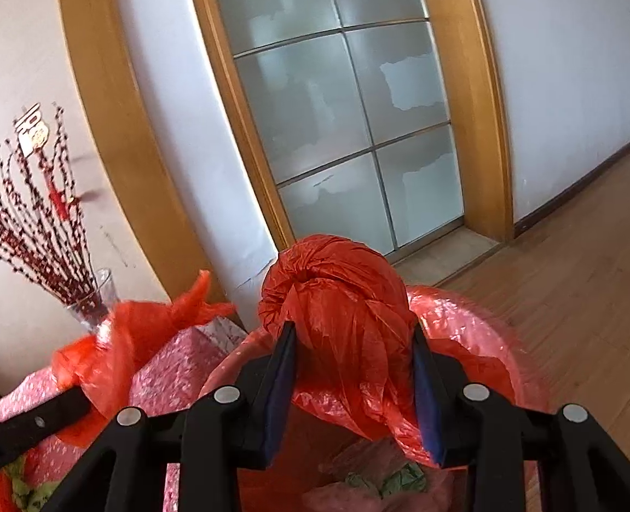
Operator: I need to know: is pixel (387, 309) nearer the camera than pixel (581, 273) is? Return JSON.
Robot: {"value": true}
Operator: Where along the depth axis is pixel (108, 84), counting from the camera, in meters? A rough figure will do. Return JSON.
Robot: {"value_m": 0.66}
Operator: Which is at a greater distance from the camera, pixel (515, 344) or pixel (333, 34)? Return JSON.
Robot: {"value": "pixel (333, 34)"}
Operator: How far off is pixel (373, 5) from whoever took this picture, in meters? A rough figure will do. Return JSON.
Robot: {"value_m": 1.09}
